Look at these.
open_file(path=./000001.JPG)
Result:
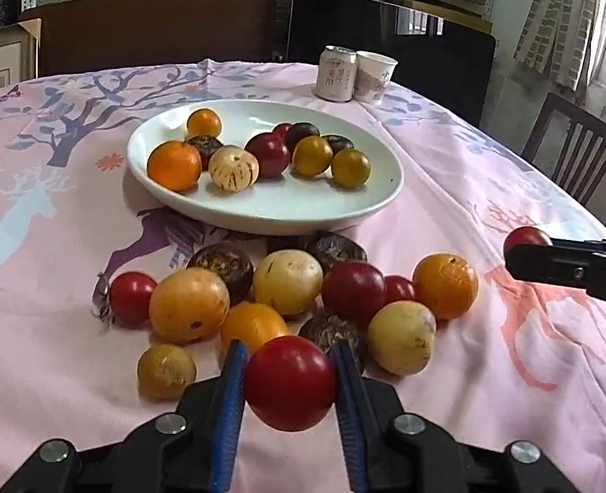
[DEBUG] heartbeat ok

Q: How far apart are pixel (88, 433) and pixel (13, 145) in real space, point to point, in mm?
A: 380
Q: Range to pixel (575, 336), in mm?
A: 246
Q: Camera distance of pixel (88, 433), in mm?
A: 145
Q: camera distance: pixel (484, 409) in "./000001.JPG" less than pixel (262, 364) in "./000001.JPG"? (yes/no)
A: No.
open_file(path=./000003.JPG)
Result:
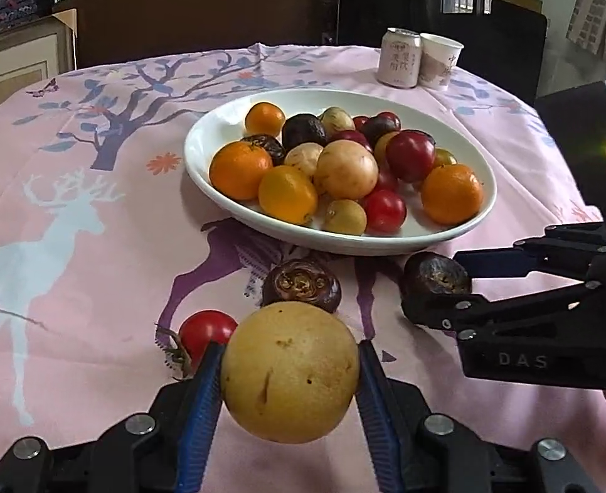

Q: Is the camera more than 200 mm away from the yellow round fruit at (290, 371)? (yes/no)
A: No.
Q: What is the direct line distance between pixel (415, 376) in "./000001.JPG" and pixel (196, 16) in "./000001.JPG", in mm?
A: 1301
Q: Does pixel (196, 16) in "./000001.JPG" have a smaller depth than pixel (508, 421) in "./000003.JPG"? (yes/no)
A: No.
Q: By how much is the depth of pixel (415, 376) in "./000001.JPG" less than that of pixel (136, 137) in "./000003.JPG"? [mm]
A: 161
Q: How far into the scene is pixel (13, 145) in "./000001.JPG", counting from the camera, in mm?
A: 351
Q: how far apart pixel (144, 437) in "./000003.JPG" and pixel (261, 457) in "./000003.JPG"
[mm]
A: 97
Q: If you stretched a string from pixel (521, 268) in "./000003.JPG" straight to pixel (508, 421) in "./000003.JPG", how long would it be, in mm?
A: 89
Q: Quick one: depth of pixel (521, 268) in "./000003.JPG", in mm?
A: 203
